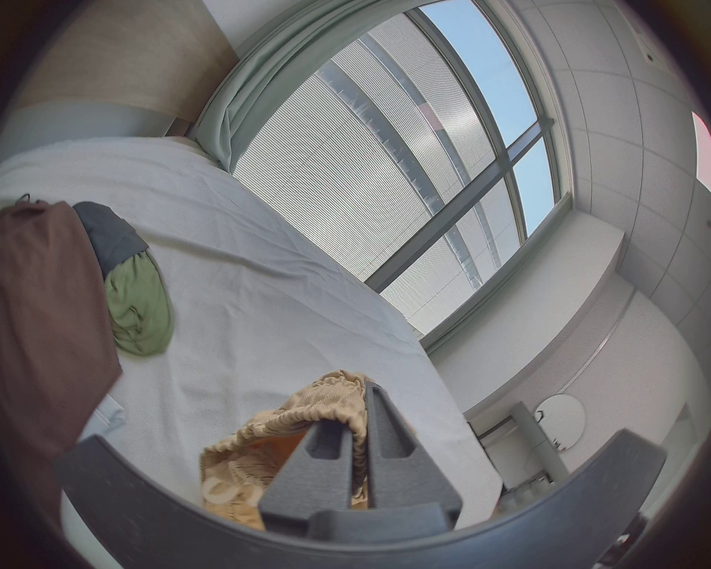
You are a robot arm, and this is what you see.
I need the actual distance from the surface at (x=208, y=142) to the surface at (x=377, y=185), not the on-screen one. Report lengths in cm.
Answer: Approximately 99.9 cm
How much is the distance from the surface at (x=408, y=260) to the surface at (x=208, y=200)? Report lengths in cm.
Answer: Approximately 129.0 cm
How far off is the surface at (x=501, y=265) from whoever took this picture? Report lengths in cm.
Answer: Approximately 182.5 cm
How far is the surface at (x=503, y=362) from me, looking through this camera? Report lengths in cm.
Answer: Approximately 146.1 cm
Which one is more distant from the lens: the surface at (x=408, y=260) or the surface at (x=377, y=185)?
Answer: The surface at (x=408, y=260)
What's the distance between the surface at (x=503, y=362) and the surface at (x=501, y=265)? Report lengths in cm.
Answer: Approximately 104.8 cm
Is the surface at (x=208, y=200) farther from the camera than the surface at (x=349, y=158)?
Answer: No
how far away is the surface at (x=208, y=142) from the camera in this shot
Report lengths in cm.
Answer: Approximately 63.6 cm
